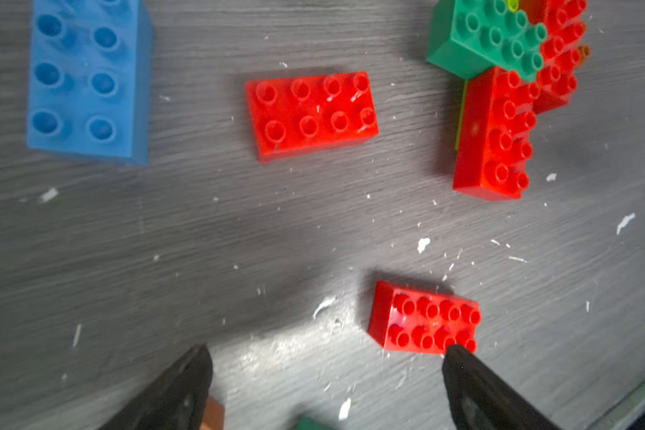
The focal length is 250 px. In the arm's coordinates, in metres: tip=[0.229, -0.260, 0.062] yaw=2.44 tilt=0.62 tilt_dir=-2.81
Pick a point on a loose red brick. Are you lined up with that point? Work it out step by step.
Loose red brick: at (423, 321)
Where the gripper would land if it went straight down: (293, 320)
Error right in the image ≈ 0.071 m
Error up in the image ≈ -0.003 m
Image right, in the arm's axes = (cos(yaw), sin(yaw)) = (cos(2.44), sin(2.44)) = (-0.764, 0.645)
Image up, in the arm's axes = (-sin(yaw), cos(yaw)) = (-0.645, -0.764)
Move = error right × image right + error up × image up = 0.071 × (-0.764, 0.645) + (-0.003) × (-0.645, -0.764) = (-0.052, 0.048) m
New position = tip + move = (0.229, -0.260) + (-0.052, 0.048) = (0.177, -0.212) m
Distance to move = √((-0.052)² + 0.048²) = 0.071 m
Lined up (within 0.02 m)? 0.071 ≥ 0.02, so no
